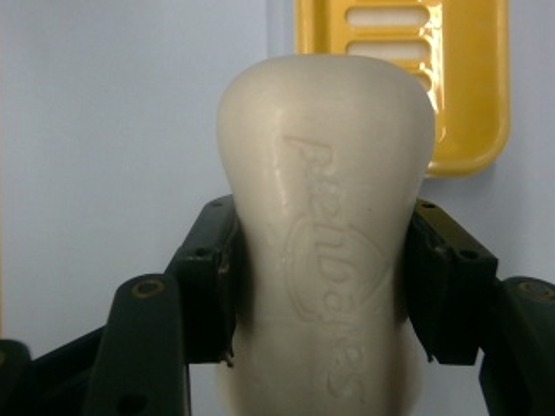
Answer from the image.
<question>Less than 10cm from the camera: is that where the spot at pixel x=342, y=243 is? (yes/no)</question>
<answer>yes</answer>
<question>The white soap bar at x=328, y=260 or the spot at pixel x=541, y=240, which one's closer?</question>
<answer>the white soap bar at x=328, y=260</answer>
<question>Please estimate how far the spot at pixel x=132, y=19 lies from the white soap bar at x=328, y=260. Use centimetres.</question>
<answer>19.1cm</answer>
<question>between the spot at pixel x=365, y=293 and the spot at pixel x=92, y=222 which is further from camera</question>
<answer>the spot at pixel x=92, y=222</answer>
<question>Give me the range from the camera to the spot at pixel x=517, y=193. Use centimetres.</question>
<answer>20.1cm</answer>
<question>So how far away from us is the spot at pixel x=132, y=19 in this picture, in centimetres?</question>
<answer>20.0cm</answer>
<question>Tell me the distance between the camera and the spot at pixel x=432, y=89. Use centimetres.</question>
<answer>19.1cm</answer>
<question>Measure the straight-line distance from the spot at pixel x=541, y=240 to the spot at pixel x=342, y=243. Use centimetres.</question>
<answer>18.7cm</answer>
